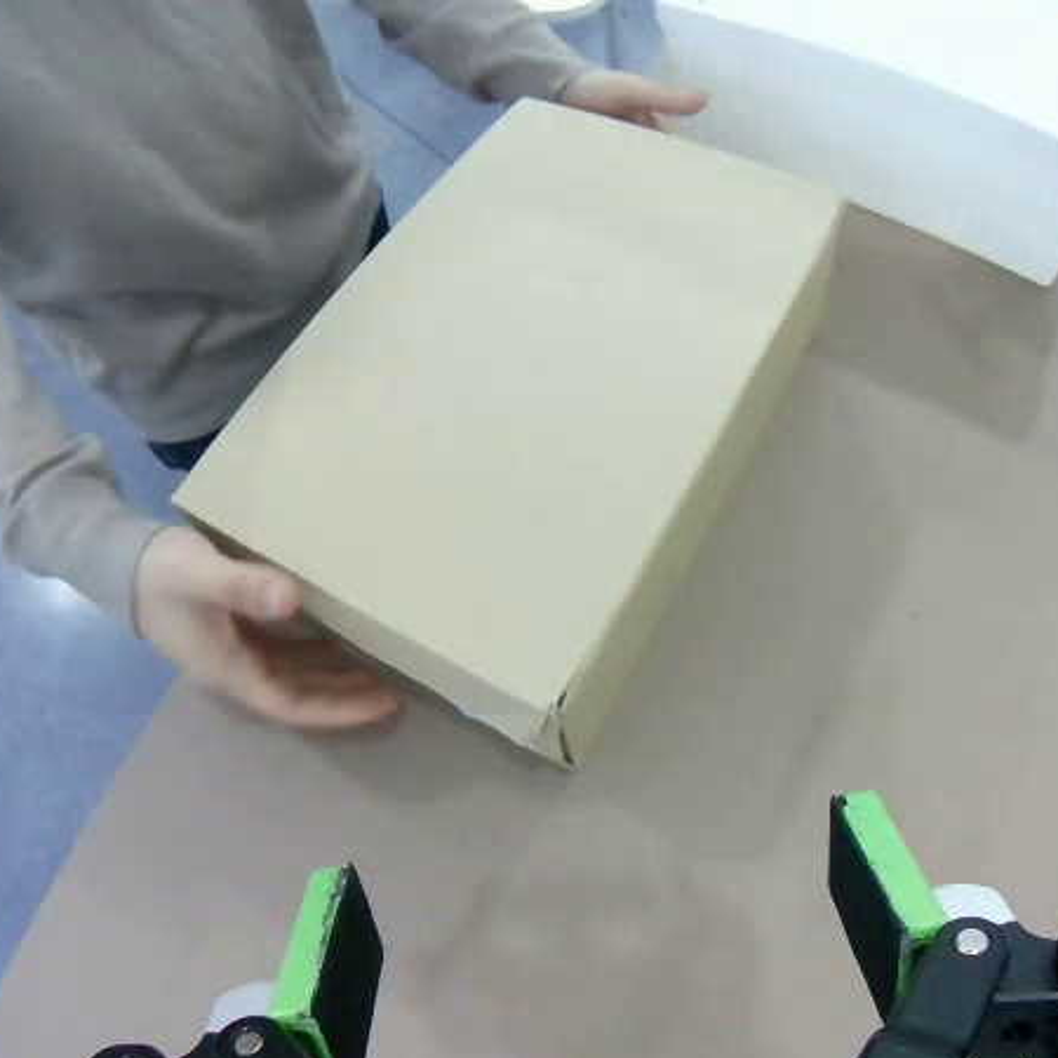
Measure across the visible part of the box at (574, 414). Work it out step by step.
Actual span ≈ 22.7 cm
Opposite edges: (343, 287), (724, 497)
Apparent span = √((724 - 343)² + (497 - 287)²) = 435 px
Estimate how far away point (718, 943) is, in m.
0.398
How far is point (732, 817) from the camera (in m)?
0.423
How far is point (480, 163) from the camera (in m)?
0.455
